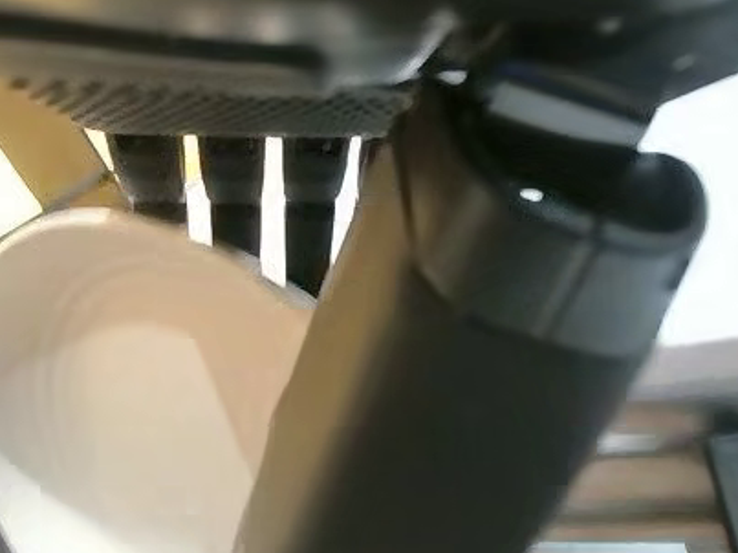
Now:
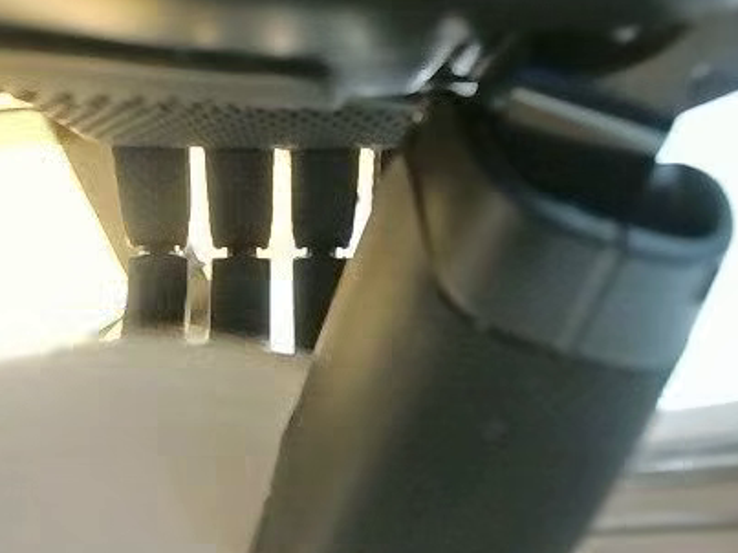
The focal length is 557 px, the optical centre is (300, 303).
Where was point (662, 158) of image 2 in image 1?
on the gripper
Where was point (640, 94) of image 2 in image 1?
on the gripper
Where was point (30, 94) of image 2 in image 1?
on the gripper
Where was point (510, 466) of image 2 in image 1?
on the gripper
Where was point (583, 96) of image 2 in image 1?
on the gripper
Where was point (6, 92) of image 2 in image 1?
on the gripper
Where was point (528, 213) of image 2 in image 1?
on the gripper
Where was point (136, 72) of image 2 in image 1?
on the gripper
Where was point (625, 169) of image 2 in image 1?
on the gripper
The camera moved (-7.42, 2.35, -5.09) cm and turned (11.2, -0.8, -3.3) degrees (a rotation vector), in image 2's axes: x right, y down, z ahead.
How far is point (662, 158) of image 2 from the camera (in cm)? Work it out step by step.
Same point in image 1: it moves with the camera, so can't triangulate
Estimated depth ≈ 5.0 cm
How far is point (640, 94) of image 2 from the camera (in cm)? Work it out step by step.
Same point in image 1: it moves with the camera, so can't triangulate
Estimated depth ≈ 4.9 cm
